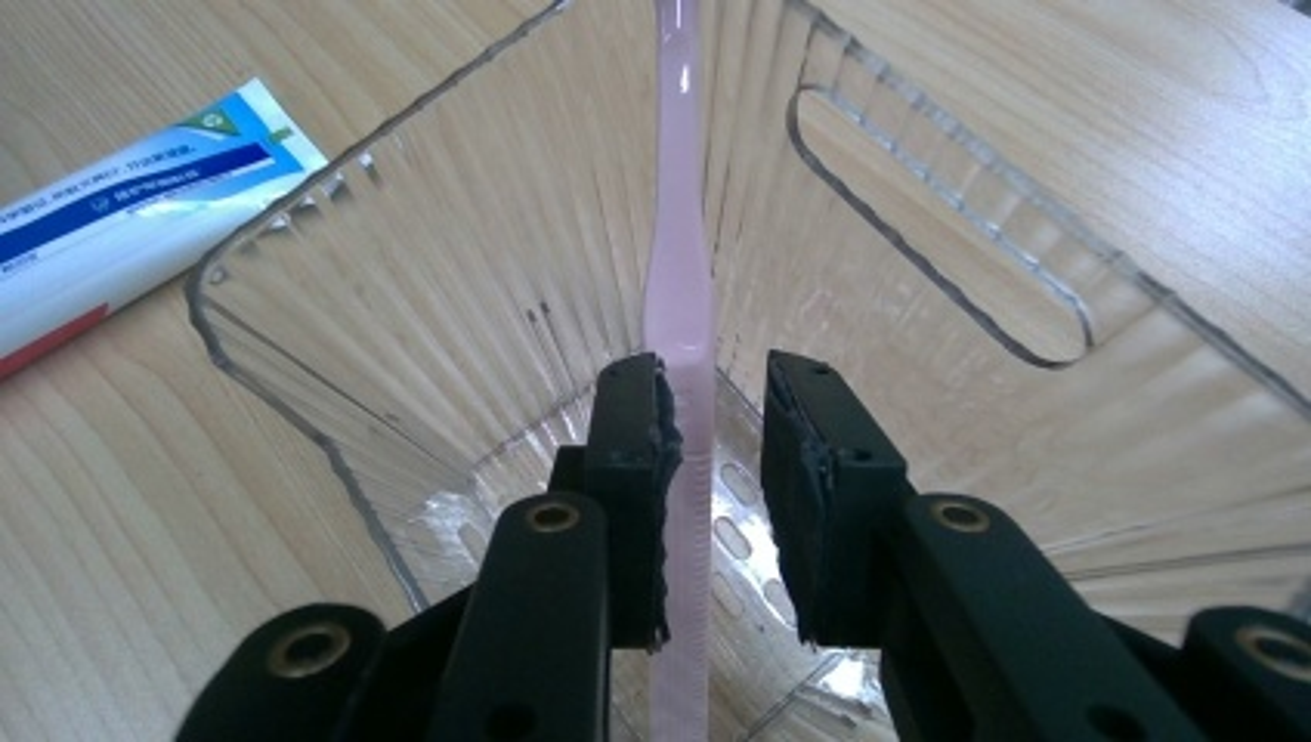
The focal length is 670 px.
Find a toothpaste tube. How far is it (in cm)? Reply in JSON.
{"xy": [106, 233], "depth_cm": 19.4}
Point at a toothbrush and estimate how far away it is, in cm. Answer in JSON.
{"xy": [681, 292], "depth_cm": 9.3}
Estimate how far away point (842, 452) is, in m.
0.074
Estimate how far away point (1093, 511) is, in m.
0.176
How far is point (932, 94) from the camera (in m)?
0.232
